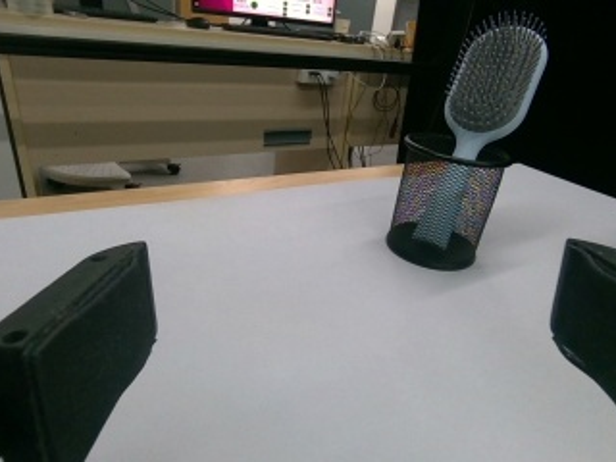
[request] At what distance from the camera does pixel [320, 22] appear? Answer in a sentence.
[reply] The estimated depth of pixel [320, 22] from the camera is 1.794 m.
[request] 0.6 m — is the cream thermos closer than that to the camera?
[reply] I can't find the cream thermos in this picture.
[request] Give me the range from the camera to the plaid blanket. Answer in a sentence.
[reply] No plaid blanket in view, so I can't say.
[request] How much is the distance from pixel [245, 172] to the light blue hairbrush near [493, 83]? Reply in plain English.
[reply] Straight-line distance, pixel [245, 172] to the light blue hairbrush near [493, 83]: 1.961 m.
[request] Need to know if pixel [39, 129] is further from the camera than pixel [563, 231].
[reply] yes
